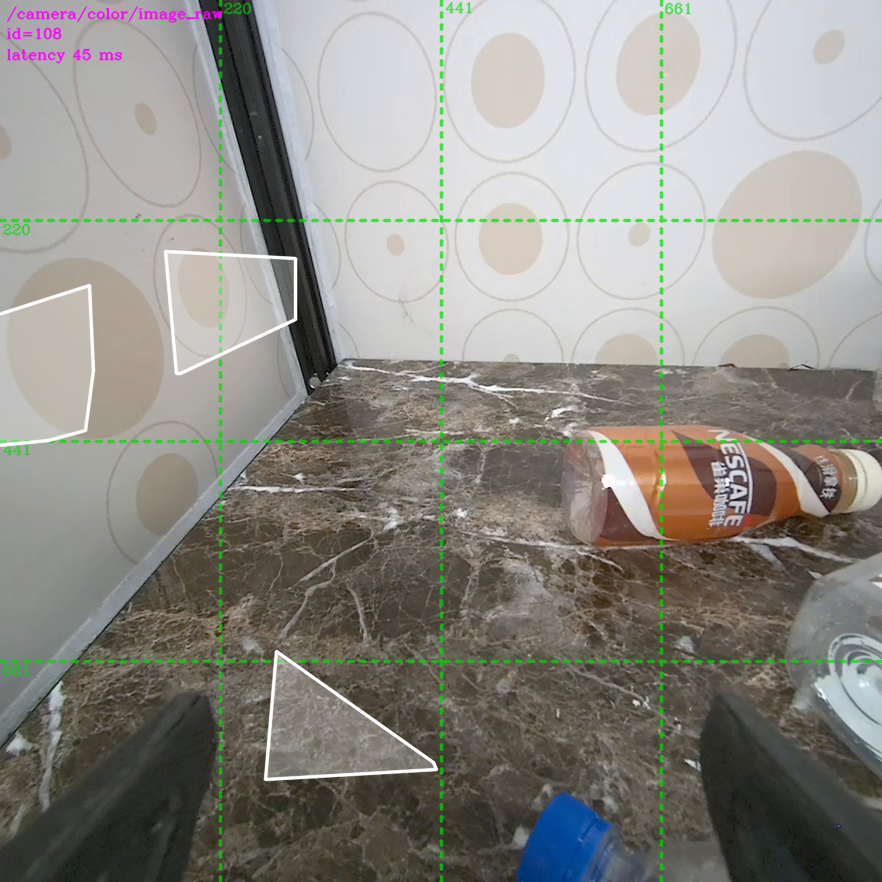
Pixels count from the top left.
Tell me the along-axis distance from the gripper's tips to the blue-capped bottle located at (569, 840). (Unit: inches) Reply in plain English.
Projected onto the approach axis, the distance from the fingertips to the blue-capped bottle located at (569, 840) comes to 0.6 inches.
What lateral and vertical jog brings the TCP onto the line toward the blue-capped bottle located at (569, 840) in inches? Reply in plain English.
To center the blue-capped bottle located at (569, 840) on the tool axis, the gripper moves 1.3 inches right and 2.8 inches down.
